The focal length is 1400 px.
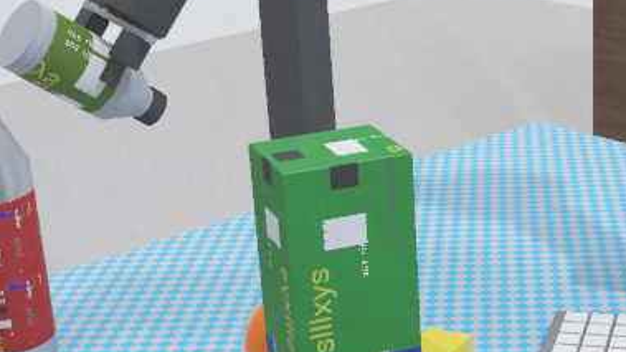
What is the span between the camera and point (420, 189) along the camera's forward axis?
1.355 metres

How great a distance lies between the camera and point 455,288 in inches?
44.00

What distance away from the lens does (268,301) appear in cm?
84.8

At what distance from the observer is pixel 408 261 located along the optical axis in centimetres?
81.2

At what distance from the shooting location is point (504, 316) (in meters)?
1.059
